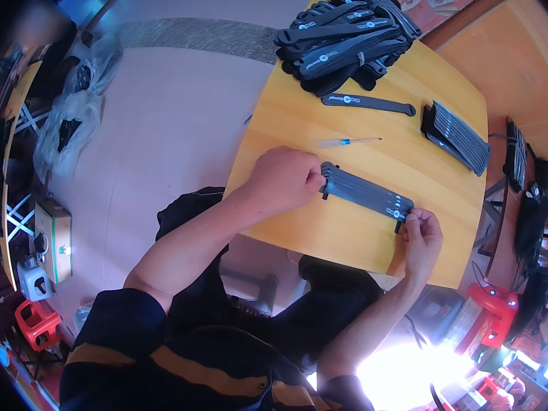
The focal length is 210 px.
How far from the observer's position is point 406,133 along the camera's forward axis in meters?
0.334

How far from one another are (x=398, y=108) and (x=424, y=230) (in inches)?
9.44

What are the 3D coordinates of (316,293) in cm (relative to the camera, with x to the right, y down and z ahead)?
(8.6, 18.1, 40.0)

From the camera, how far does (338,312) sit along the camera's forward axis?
0.357 metres

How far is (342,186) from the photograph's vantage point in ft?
1.091

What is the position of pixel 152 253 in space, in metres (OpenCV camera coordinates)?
(-0.182, 0.071, 0.272)

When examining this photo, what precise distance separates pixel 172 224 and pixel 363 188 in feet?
1.103

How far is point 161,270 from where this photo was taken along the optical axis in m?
0.259

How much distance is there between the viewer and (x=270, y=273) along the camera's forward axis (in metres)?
0.861

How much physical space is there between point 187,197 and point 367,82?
1.339 ft

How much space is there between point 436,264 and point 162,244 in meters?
0.613

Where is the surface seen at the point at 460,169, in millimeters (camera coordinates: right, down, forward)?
(447, -89, 355)

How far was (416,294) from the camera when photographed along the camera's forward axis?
272mm

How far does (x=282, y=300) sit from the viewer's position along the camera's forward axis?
33.13 inches

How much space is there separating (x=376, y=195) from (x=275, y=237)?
0.613 ft

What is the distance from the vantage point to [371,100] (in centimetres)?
32.6

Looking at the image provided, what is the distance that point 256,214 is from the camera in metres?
0.259
